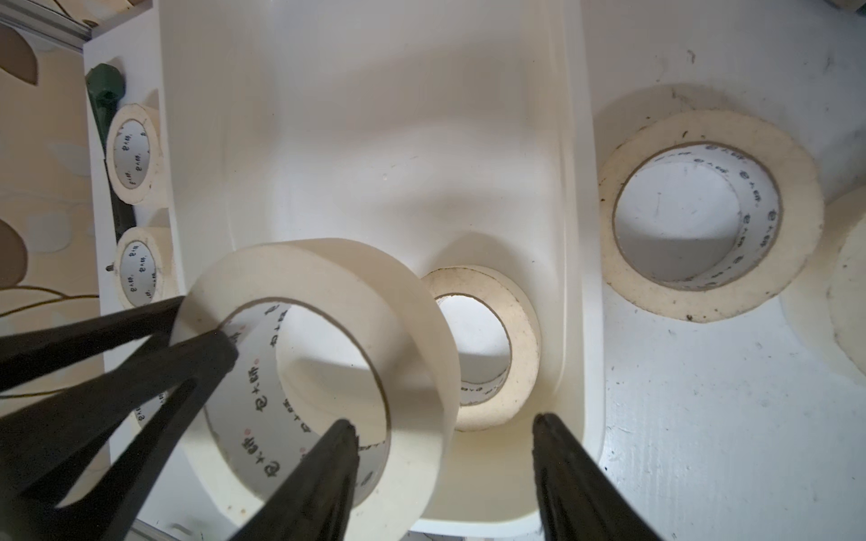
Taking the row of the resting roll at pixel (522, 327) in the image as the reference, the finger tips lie below it.
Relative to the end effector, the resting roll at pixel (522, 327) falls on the right.
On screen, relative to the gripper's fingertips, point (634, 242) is higher.
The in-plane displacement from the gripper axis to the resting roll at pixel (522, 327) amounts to 5.8cm right and 4.4cm down.
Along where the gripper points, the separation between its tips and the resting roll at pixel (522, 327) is 11.1cm.
